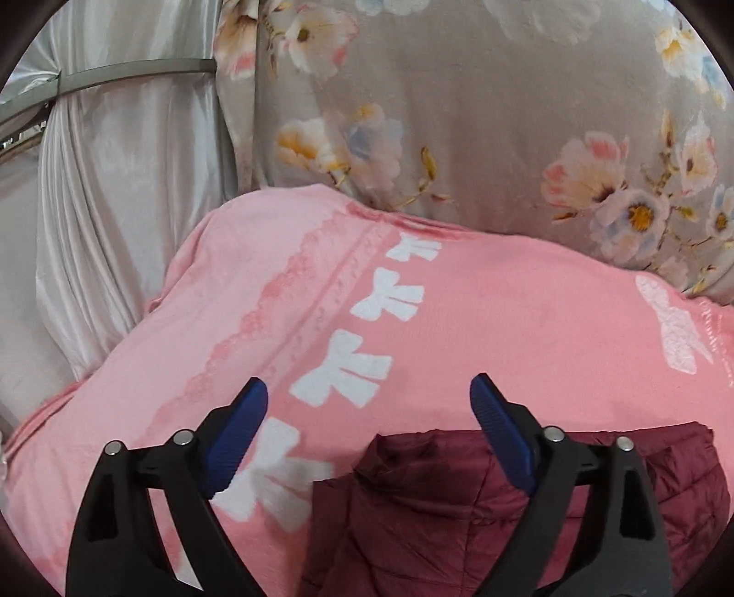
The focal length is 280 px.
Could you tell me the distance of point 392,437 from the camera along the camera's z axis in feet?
0.70

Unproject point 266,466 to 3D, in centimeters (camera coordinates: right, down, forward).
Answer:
(-9.4, 15.8, 22.3)

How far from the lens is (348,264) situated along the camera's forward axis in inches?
18.67

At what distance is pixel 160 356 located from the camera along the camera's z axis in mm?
319

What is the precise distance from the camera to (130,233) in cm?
34.7

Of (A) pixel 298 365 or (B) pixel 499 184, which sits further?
(B) pixel 499 184

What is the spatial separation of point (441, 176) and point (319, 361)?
0.40 m

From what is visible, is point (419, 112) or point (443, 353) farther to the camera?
point (419, 112)

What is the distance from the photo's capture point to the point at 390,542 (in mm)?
157

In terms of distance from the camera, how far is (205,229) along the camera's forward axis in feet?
1.60

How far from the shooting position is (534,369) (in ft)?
1.02

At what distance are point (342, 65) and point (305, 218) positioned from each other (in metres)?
0.31

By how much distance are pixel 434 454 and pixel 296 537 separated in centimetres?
13.8

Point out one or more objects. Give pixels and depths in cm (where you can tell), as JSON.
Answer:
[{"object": "pink blanket", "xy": [505, 322], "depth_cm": 37.9}, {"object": "silvery tied-back drape", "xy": [124, 184]}, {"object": "maroon quilted jacket", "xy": [450, 501], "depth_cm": 16.7}, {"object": "grey floral curtain", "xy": [482, 115], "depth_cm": 37.3}]

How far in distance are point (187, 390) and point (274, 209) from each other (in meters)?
0.37

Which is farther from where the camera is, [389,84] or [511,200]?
[511,200]

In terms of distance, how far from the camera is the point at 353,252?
0.49 meters

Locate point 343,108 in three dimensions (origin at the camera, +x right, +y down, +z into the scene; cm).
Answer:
(-4.4, -36.2, 44.9)
